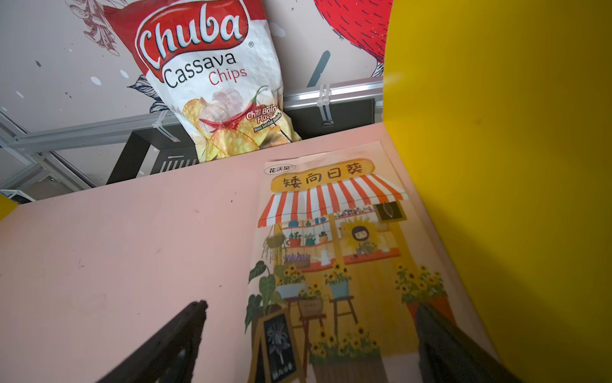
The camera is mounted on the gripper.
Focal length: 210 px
How far off is pixel x=354, y=259 from whoever took this picture? about 12.7 cm
Which is further off, pixel x=464, y=30 or pixel x=316, y=199? pixel x=316, y=199
Looking at this photo, what's the depth of the seed bag located at x=331, y=239? about 13.9 cm
Say which is more distant from the camera: the shelf located at x=496, y=166 or pixel x=341, y=280. pixel x=341, y=280
how far away is pixel x=305, y=332 from the seed bag located at x=331, y=239 about 5.1 cm
Estimate how far from the lens pixel x=305, y=332 is. about 10.8 cm
